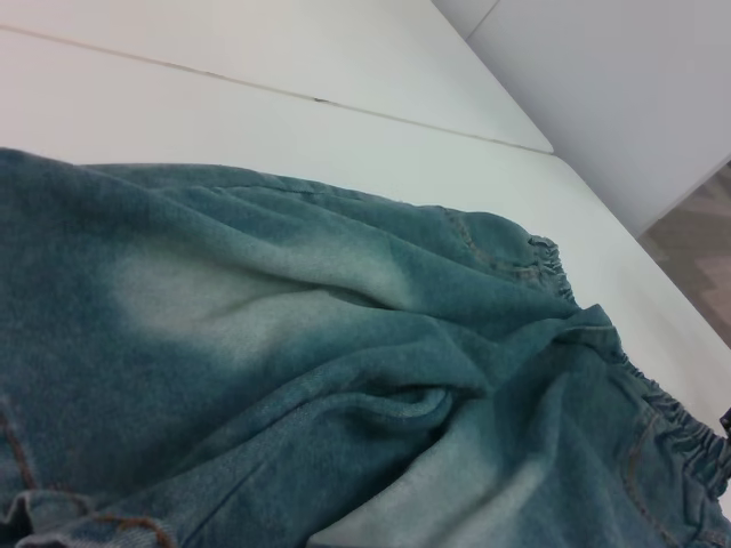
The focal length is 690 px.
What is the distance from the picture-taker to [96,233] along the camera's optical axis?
0.987ft

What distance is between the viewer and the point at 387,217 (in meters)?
0.45

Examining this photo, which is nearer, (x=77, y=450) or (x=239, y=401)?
(x=77, y=450)

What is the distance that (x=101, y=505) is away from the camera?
23.1 cm

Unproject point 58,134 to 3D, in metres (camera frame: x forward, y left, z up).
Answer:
(0.342, 0.145, 0.070)

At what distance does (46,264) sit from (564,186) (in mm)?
663

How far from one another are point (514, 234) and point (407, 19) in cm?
45.9

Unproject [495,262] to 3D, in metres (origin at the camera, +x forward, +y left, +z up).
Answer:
(0.509, -0.100, 0.011)

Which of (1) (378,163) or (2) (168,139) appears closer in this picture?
(2) (168,139)

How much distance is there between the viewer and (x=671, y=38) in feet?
2.80

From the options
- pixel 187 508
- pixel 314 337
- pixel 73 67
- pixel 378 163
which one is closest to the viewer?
pixel 187 508

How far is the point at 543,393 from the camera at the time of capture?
1.408 feet

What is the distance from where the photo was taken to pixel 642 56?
0.88 metres

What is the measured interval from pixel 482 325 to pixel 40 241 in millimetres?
259

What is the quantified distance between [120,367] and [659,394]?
0.41m

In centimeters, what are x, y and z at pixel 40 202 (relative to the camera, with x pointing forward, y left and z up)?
(28.9, 13.0, 3.1)

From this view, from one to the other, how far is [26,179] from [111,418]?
0.354ft

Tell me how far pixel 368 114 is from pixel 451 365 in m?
0.31

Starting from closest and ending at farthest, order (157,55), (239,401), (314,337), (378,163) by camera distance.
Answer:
(239,401)
(314,337)
(157,55)
(378,163)

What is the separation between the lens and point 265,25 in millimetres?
590

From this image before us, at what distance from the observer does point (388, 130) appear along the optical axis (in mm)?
604

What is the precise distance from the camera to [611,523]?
397 mm

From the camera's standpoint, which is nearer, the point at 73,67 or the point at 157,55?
the point at 73,67
